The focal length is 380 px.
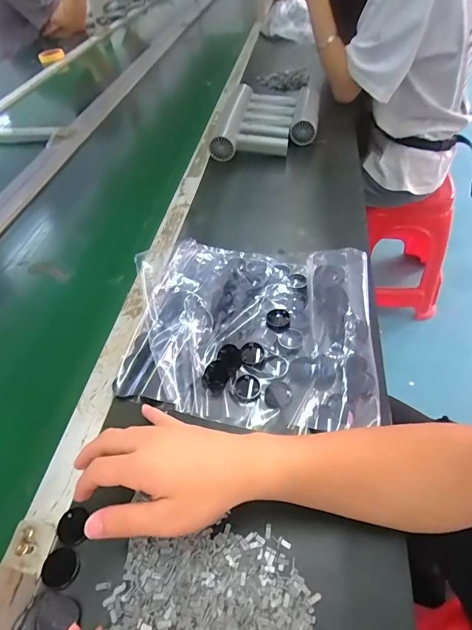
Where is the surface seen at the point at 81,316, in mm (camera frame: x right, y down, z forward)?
(-234, 2, 576)

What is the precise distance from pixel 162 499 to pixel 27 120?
2105mm

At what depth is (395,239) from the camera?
1475 millimetres

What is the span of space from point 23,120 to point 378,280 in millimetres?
1780

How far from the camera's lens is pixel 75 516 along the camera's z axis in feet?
1.151

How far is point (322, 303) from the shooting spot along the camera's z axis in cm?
50.3

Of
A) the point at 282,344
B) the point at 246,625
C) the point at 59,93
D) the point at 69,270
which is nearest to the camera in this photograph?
the point at 246,625

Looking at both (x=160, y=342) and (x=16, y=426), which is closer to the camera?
(x=160, y=342)

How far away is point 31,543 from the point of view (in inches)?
13.46

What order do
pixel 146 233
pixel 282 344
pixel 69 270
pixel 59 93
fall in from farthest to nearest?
pixel 59 93 → pixel 146 233 → pixel 69 270 → pixel 282 344

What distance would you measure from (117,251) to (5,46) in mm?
1920

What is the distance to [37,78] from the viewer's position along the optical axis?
1.507 meters

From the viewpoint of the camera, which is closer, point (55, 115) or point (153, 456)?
point (153, 456)

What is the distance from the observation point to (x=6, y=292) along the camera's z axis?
566 mm

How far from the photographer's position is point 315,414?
1.274 ft

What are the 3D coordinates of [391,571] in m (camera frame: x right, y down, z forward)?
(0.130, 0.215, 0.318)

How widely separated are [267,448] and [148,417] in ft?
0.475

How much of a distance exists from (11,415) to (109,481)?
316 millimetres

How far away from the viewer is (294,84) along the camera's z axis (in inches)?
41.13

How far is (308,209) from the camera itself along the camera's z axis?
0.714 metres

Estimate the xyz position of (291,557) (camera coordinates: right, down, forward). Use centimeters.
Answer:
(4.7, 20.8, 32.6)

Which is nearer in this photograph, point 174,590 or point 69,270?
point 174,590

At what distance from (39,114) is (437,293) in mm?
1926
